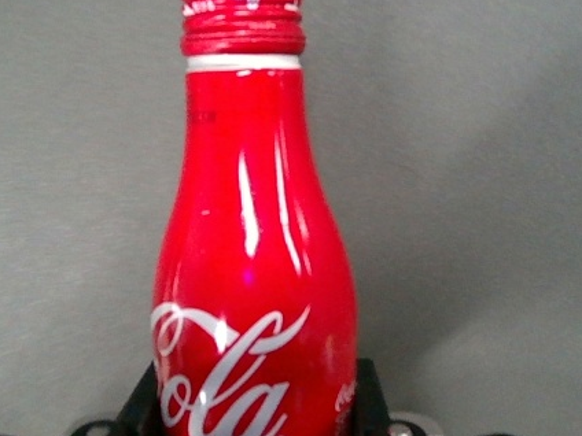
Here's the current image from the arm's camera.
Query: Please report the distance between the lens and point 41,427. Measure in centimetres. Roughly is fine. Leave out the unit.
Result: 19
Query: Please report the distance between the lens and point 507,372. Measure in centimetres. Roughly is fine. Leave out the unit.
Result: 18
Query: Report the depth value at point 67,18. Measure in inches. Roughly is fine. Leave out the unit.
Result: 6
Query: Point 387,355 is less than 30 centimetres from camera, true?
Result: yes
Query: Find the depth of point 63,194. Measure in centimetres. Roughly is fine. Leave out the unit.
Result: 18
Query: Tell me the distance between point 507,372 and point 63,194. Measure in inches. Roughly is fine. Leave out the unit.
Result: 6
